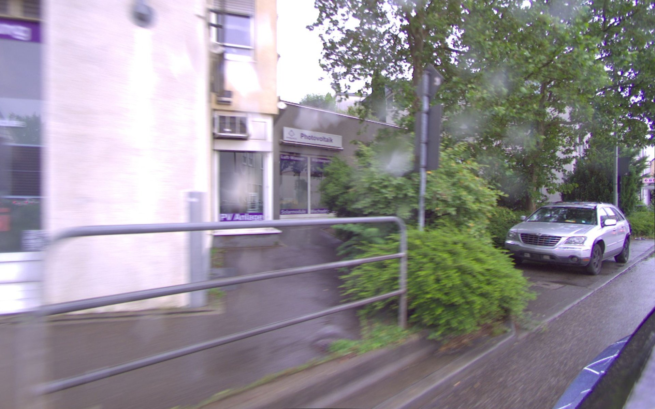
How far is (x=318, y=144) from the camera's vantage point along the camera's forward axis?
1413 centimetres

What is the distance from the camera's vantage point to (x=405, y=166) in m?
4.96

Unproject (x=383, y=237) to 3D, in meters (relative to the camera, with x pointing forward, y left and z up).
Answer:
(5.01, -0.90, -0.52)

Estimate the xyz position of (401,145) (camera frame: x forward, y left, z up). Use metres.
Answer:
(5.41, -1.25, 0.84)

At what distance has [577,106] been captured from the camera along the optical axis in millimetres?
8015

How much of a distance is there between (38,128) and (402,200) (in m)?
4.34

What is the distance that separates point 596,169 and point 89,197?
75.4ft

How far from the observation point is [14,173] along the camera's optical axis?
11.4ft

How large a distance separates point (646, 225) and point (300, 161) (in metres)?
17.1

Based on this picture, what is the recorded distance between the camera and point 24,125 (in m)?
3.50

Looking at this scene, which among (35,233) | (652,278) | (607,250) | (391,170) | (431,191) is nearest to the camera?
(35,233)

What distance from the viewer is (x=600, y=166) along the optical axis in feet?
59.3

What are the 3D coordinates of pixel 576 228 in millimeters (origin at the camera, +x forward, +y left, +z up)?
(7908, -5917, -633)

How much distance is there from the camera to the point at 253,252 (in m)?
7.44

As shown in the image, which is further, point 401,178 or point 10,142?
point 401,178

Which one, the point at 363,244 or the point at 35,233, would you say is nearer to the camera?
the point at 35,233

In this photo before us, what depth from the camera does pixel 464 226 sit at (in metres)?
4.98

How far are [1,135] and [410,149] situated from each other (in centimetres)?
472

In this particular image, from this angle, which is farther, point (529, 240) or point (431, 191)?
point (529, 240)

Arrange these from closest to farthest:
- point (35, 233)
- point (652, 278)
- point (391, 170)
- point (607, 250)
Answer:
point (35, 233)
point (391, 170)
point (652, 278)
point (607, 250)

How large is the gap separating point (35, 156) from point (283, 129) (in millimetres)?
10160

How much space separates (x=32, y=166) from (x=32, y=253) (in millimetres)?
867

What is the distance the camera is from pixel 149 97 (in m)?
3.67
